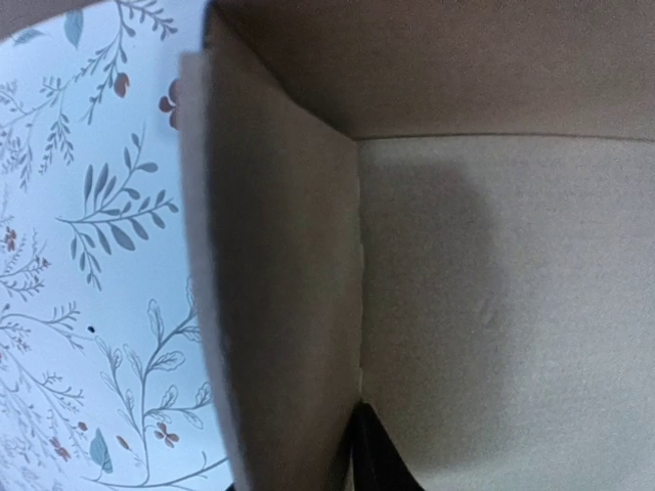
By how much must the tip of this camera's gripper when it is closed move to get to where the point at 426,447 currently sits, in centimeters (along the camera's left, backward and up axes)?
(-3.2, -0.1, -1.2)

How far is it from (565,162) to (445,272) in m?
0.046

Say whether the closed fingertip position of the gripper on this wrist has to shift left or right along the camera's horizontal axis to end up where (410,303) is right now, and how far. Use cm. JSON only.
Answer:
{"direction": "right", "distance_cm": 2.3}

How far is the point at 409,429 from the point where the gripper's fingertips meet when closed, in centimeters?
2.7

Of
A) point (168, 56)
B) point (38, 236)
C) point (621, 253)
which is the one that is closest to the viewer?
point (621, 253)

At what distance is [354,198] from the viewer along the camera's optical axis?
91 millimetres

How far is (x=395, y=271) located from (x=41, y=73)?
0.182 metres

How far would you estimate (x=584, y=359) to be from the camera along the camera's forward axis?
8.0cm

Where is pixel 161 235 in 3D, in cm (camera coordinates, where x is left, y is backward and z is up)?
(5.3, -10.5, 0.2)

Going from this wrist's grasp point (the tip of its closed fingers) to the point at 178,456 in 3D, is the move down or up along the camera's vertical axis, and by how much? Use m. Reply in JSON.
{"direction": "down", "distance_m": 0.035}

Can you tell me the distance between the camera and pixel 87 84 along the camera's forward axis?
0.358ft

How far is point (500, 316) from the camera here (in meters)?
0.086

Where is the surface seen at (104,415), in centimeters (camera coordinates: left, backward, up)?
(10.0, -12.3, -8.0)

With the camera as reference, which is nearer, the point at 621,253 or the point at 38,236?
the point at 621,253

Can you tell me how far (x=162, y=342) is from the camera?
110 mm

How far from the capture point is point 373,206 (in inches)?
3.61

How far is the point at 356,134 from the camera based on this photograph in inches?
3.49

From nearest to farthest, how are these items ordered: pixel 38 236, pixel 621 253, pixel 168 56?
pixel 621 253, pixel 168 56, pixel 38 236

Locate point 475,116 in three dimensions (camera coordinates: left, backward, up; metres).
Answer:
(-0.039, -0.080, 0.032)

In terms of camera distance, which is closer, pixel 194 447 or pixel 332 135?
pixel 332 135

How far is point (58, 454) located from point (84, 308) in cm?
12.5

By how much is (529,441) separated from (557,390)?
20mm

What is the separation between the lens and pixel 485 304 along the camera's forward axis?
8.6cm

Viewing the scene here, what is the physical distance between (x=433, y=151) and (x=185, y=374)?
10.6 centimetres

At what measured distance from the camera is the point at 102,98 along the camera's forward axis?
108 mm

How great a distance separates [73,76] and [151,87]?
0.172 feet
